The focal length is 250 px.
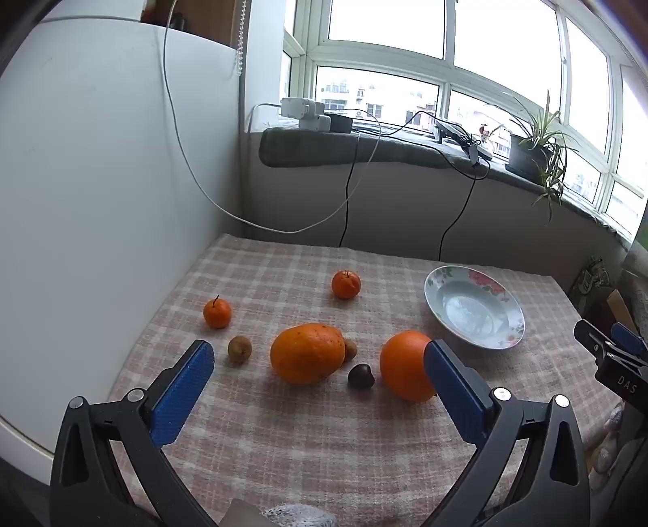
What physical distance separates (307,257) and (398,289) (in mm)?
164

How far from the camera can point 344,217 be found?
55.3 cm

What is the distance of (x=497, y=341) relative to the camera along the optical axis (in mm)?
264

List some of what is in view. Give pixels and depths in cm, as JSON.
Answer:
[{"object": "round orange", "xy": [403, 365], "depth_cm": 21.0}, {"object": "checked cloth", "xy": [324, 446], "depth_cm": 18.6}, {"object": "small dark fruit", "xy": [361, 376], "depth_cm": 23.3}]

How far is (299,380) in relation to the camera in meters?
0.214

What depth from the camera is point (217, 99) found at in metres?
0.354

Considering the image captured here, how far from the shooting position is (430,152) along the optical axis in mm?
460

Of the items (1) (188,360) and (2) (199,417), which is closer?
(1) (188,360)

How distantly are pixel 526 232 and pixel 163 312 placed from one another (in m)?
0.842

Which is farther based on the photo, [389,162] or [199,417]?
[389,162]

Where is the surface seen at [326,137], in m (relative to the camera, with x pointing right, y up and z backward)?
(0.015, 0.279, -0.475)

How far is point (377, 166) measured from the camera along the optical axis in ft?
1.593

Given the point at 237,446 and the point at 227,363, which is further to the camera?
the point at 227,363

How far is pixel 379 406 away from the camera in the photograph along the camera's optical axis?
22.2 centimetres

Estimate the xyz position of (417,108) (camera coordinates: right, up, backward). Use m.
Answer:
(0.512, 0.842, -1.028)

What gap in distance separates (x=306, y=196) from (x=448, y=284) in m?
0.352

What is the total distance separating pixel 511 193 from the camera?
1.532ft

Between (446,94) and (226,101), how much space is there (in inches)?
45.03
